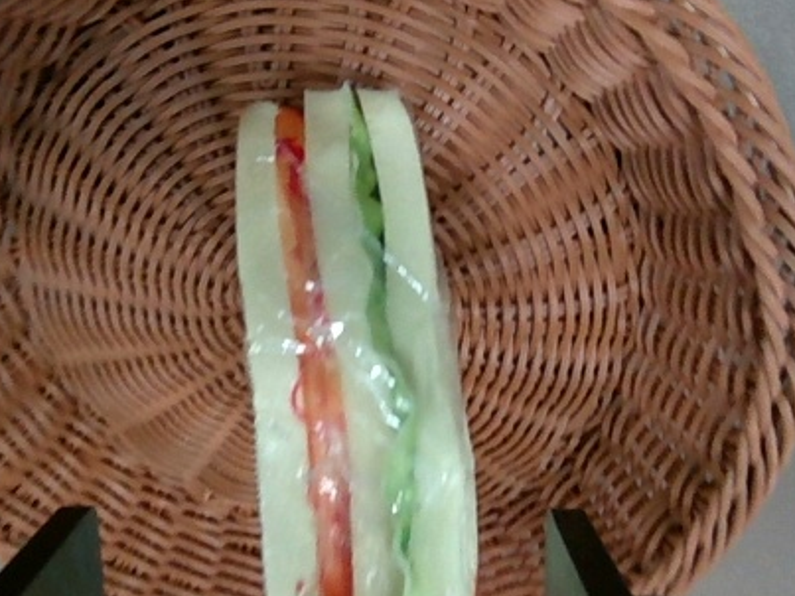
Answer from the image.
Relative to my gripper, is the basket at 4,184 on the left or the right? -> Left
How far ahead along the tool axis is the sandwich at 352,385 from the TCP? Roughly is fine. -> Roughly 2 cm
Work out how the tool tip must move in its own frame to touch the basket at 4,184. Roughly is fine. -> Left 12 cm, up 7 cm, forward 11 cm
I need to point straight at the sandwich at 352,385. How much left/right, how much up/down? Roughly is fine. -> Right 0 cm, up 2 cm
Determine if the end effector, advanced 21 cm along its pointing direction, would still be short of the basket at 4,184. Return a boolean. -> False
